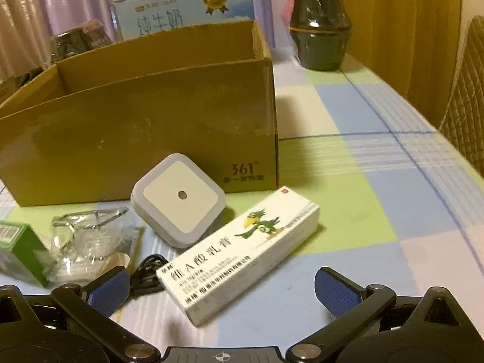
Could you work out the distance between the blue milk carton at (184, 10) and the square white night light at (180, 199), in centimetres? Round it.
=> approx. 44 cm
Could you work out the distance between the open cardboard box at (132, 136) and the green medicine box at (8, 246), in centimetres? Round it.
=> approx. 14 cm
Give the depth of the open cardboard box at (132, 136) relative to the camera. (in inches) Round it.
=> approx. 9 in
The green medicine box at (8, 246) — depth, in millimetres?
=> approx. 181 mm
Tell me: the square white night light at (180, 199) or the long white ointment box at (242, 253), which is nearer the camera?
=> the long white ointment box
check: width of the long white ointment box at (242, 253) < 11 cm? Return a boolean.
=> true
